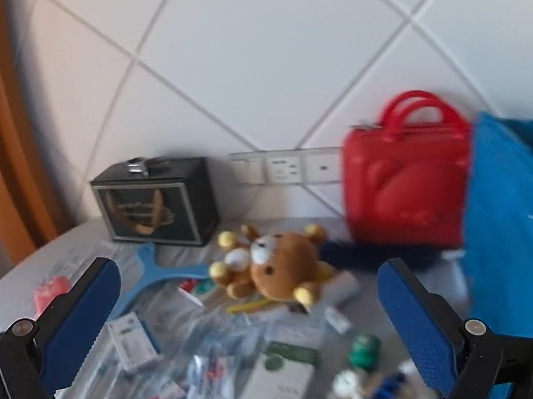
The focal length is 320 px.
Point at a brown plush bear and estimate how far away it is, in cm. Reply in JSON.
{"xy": [279, 265], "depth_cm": 45.7}
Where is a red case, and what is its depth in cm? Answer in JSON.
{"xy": [403, 173], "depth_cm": 47.4}
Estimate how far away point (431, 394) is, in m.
0.26
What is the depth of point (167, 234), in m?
0.70
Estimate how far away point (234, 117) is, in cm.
67.4
